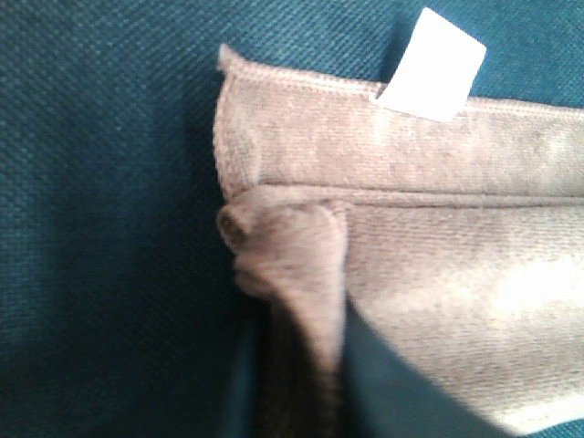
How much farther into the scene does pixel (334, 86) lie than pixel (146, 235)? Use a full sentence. The depth gap between pixel (146, 235) and the farther pixel (334, 86) is 20 mm.
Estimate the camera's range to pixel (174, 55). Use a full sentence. Pixel (174, 55) lies at roughly 114 mm from the camera.
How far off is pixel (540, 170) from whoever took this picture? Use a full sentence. Pixel (540, 170) lies at roughly 163 mm from the camera.
